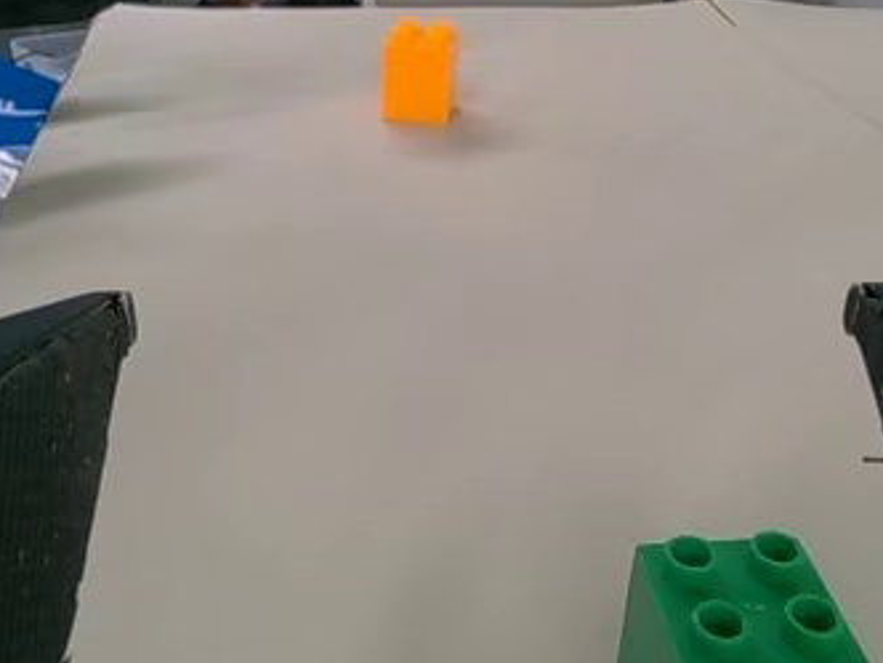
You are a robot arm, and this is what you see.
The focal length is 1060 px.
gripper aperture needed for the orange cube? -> about 3.2 cm
